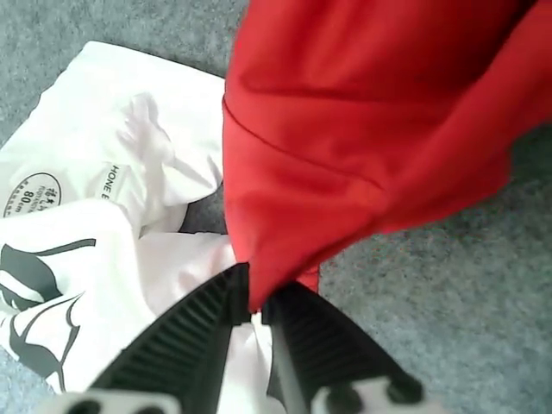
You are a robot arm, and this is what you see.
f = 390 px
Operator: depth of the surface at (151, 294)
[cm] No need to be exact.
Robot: approx. 15 cm
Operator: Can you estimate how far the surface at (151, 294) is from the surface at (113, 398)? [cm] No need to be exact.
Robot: approx. 8 cm
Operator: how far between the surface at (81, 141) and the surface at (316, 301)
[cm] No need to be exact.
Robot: approx. 14 cm
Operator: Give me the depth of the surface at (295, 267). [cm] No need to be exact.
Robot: approx. 13 cm
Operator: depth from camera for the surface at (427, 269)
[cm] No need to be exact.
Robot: approx. 16 cm
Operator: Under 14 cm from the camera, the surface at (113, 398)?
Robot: yes
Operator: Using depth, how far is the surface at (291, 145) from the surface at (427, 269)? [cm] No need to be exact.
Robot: approx. 8 cm
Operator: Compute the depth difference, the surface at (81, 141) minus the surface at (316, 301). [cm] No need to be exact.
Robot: approx. 8 cm
